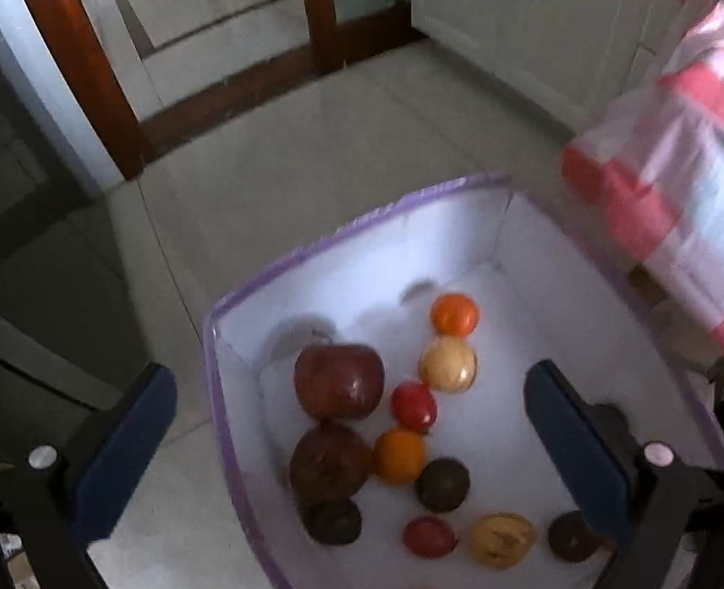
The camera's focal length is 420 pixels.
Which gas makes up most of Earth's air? Nitrogen
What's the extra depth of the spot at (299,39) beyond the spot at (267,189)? 34.0 cm.
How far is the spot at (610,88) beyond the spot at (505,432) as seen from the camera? 44.2 cm.
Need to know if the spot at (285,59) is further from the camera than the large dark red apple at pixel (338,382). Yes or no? Yes.
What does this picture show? A two-fingered gripper reaches over a white bin with purple edges that holds a scattering of red, orange, yellowish and dark brown fruit-like items on a tiled floor.
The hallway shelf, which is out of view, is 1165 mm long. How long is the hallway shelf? The hallway shelf is 1165 mm long.
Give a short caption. Gripper above a bin of assorted fruit
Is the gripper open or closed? Open
